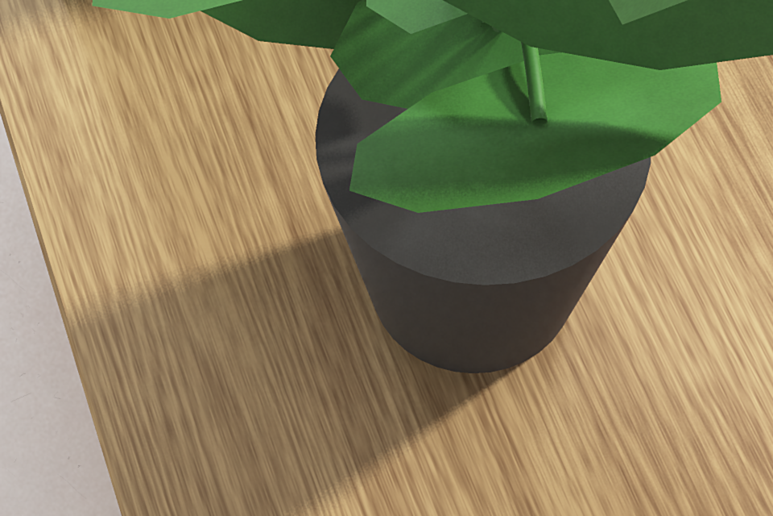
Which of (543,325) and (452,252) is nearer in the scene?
(452,252)

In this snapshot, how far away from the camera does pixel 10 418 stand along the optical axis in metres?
1.332

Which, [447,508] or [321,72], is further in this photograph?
[321,72]

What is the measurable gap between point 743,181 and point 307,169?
184mm

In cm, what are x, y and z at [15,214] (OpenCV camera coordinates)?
(-30.8, -3.6, 142.2)

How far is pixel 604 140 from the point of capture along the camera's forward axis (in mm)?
409

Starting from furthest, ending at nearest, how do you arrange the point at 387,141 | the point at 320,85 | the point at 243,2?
the point at 320,85 > the point at 243,2 > the point at 387,141

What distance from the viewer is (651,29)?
40.4 cm

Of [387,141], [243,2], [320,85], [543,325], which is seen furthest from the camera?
[320,85]

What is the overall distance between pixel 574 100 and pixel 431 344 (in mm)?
242

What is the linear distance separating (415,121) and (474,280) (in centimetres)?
16.1

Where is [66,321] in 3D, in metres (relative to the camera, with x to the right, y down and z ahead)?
(-0.129, 0.026, 0.692)

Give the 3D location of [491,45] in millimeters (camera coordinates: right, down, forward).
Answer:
(32, -64, 520)

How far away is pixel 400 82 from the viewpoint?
52.7 centimetres

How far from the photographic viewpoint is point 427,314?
61.9 centimetres

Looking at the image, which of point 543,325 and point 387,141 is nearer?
point 387,141

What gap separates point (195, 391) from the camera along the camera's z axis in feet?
2.215

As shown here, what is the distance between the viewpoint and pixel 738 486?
0.654m

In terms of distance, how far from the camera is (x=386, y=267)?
1.945ft

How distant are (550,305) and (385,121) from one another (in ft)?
0.291

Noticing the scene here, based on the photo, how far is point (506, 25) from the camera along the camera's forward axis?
41.4 cm

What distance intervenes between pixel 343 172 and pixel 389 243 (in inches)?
1.30

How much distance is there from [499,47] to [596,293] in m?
0.200
